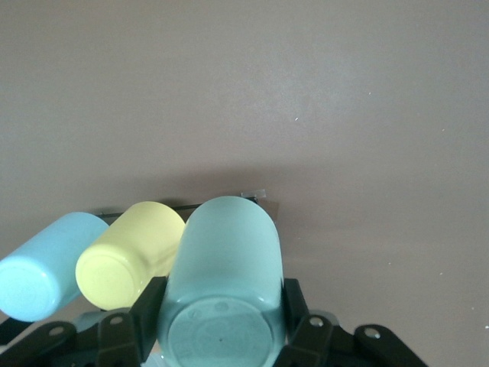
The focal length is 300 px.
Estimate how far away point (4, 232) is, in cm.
39.4
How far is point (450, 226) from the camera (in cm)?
36.7
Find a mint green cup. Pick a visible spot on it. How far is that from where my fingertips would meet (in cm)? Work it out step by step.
Where the fingertips would meet: at (226, 292), depth ≈ 16.4 cm
Mint green cup: at (221, 284), depth ≈ 12.9 cm
Ahead = object depth - fingertip depth = 12.9 - 16.4 = -3.5 cm
Right of the fingertips ≈ 0.0 cm
Down from the fingertips ≈ -1.6 cm
Distance = sqrt(ahead^2 + right^2 + down^2) = sqrt((-3.5)^2 + 0.0^2 + (-1.6)^2) = 3.8 cm
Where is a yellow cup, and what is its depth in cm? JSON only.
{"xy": [129, 255], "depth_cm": 22.1}
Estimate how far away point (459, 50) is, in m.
0.331
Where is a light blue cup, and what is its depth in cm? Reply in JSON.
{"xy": [45, 263], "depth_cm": 23.1}
